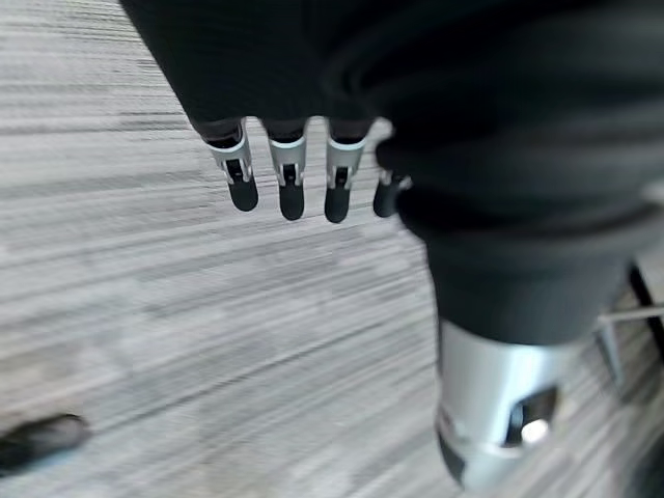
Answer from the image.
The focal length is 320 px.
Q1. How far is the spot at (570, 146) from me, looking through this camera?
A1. 57 millimetres

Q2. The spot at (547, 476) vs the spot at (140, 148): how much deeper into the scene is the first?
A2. 284 millimetres

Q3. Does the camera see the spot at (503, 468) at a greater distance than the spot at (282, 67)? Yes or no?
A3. yes

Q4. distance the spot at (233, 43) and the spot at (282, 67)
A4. 12 millimetres

